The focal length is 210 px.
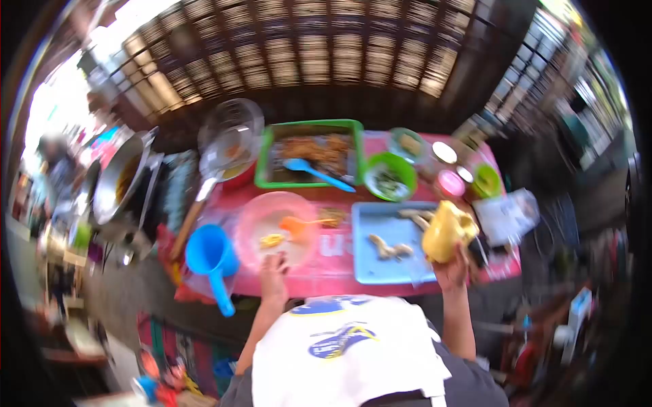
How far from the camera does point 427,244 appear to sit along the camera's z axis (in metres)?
0.350

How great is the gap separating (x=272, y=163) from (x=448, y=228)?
0.600 m

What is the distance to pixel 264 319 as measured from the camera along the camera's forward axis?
0.358 m

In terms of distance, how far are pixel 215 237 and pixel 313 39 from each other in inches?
35.96

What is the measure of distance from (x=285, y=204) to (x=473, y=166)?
0.709 metres

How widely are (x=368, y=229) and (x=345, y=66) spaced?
0.825m

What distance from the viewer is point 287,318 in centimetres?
26.3

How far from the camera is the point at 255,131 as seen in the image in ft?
2.011

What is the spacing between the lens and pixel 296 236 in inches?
22.93

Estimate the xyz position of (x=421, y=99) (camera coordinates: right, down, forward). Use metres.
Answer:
(0.550, -0.600, 0.966)

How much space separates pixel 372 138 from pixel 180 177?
803 mm

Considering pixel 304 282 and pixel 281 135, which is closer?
pixel 304 282

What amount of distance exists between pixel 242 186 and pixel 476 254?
2.654 ft

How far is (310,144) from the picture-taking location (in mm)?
734

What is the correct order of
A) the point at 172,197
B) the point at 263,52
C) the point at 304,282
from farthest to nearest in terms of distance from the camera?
1. the point at 263,52
2. the point at 172,197
3. the point at 304,282

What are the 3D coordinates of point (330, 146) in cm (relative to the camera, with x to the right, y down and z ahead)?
(2.5, -21.5, 73.1)

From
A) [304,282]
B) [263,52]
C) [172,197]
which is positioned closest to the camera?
[304,282]

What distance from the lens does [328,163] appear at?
681 millimetres

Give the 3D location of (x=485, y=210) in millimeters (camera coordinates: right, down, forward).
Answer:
(549, 14, 556)

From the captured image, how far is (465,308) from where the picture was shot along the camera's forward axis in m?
0.292

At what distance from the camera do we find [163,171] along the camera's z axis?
0.675 metres
